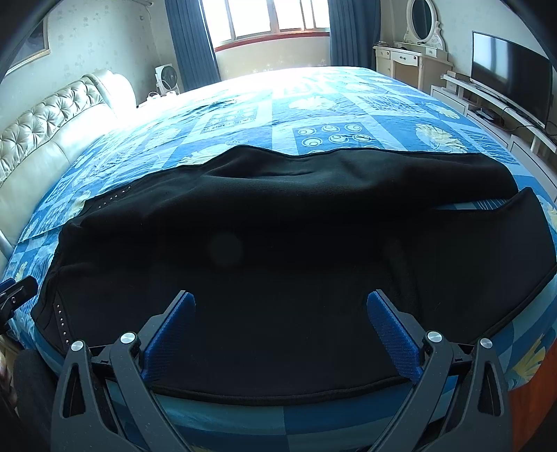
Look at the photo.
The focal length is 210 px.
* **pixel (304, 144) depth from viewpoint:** 331 mm
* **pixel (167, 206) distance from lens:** 212 mm
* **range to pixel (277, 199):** 197 mm
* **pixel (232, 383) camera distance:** 119 mm
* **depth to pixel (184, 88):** 2231 mm
